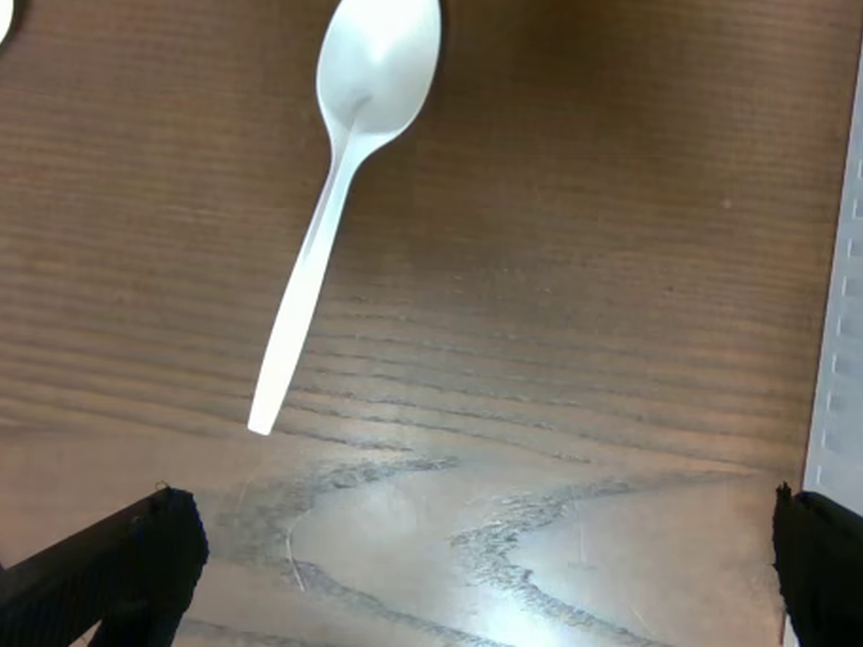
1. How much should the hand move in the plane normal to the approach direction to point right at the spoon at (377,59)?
To line the gripper up with the spoon at (377,59) in its own frame, it should move 3.4 centimeters to the left and 5.7 centimeters up.
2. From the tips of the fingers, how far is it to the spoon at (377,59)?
The straight-line distance between the gripper tips and the spoon at (377,59) is 16.4 centimeters.
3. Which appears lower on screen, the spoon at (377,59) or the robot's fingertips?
In the camera image, the robot's fingertips appear lower than the spoon at (377,59).
